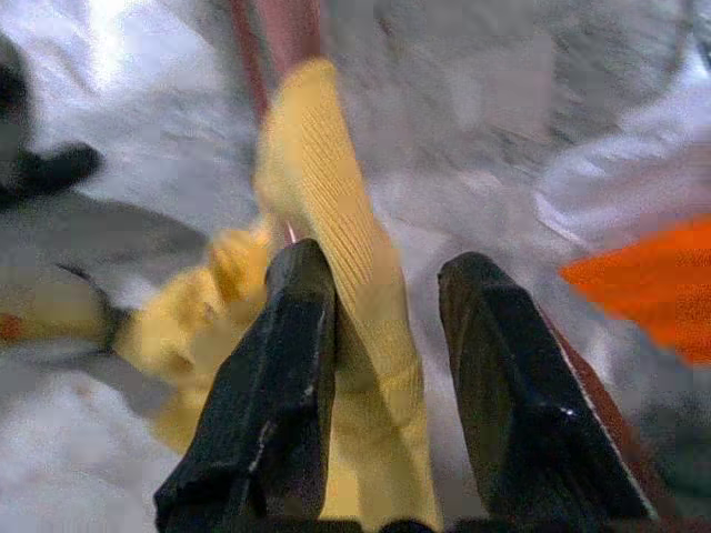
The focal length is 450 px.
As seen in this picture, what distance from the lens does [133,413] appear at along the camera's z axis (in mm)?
754

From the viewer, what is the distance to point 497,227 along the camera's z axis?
1021 millimetres

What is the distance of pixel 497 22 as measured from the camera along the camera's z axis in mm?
1116

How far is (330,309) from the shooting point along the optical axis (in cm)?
7.5

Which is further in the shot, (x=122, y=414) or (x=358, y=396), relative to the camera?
(x=122, y=414)

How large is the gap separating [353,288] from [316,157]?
0.028 metres

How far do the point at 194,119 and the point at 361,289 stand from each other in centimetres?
84.5

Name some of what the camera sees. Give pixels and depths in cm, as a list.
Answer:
- ribbed yellow collar (322,178): 9.0 cm

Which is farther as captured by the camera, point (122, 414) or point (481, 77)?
point (481, 77)

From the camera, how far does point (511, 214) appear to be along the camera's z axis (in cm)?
104.0

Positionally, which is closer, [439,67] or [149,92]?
[149,92]

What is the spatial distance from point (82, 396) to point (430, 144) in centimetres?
81.7

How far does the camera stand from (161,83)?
0.819 meters

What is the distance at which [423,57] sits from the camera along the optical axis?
1024 mm

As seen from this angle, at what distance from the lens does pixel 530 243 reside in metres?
1.046

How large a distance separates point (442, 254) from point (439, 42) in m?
0.499

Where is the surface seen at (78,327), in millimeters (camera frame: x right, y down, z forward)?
(-247, 58, 399)

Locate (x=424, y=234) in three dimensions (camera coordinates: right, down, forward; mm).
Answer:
(145, -56, 960)
